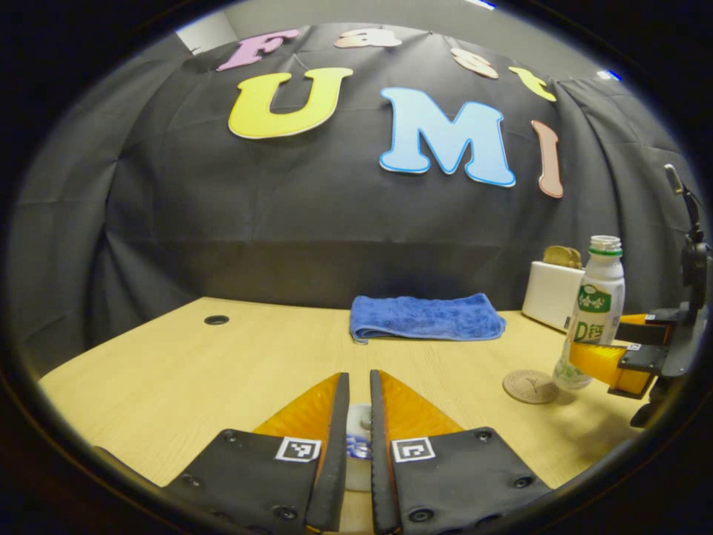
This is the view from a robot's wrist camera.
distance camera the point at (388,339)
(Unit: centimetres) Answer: About 42.4 centimetres.
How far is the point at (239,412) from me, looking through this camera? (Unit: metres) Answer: About 0.186 metres.
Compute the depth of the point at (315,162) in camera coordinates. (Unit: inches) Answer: About 20.5 inches.
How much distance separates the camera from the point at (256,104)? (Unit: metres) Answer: About 0.477 metres.
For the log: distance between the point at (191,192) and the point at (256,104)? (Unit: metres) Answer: About 0.343 metres.
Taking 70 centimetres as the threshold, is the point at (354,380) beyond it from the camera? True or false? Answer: False.
